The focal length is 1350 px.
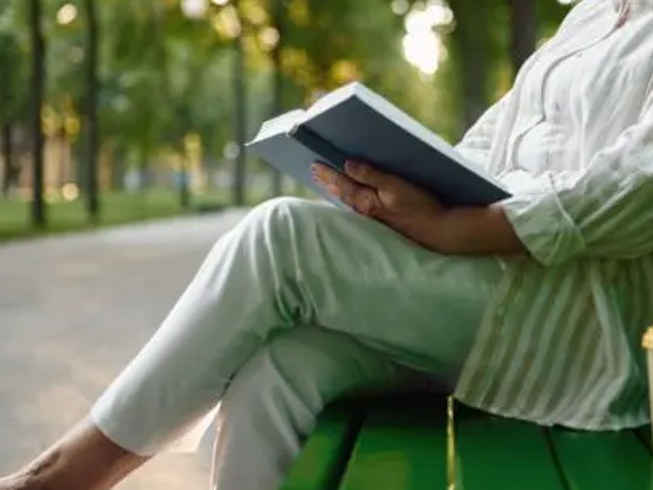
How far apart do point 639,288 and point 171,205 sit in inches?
1451

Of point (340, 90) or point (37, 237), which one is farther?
point (37, 237)

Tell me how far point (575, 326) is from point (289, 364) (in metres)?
0.53

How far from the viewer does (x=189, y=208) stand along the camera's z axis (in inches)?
1399

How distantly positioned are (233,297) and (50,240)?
17.4m

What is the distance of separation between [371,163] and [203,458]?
281 centimetres

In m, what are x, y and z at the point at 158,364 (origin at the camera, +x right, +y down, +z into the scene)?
(-0.30, 0.21, 2.48)

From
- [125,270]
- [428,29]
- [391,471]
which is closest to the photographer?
[391,471]

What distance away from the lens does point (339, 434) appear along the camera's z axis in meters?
2.31

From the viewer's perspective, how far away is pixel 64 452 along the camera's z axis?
8.33 feet

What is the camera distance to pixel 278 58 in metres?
28.1

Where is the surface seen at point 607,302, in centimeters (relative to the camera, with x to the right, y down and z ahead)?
(51, 11, 245)

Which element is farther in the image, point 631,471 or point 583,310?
point 583,310

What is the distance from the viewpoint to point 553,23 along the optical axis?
51.2 feet

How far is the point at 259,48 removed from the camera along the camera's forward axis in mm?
31134

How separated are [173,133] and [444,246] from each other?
42083 millimetres

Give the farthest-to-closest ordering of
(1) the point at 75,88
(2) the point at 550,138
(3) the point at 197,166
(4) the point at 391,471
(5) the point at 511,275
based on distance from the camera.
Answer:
(3) the point at 197,166 → (1) the point at 75,88 → (2) the point at 550,138 → (5) the point at 511,275 → (4) the point at 391,471

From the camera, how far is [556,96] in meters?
2.96

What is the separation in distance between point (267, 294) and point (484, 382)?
43 centimetres

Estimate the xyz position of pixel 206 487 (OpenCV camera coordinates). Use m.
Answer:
(-0.39, 0.80, 4.59)

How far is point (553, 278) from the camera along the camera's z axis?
247 centimetres

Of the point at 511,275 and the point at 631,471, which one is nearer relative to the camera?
the point at 631,471

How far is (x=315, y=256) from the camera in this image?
8.07 ft
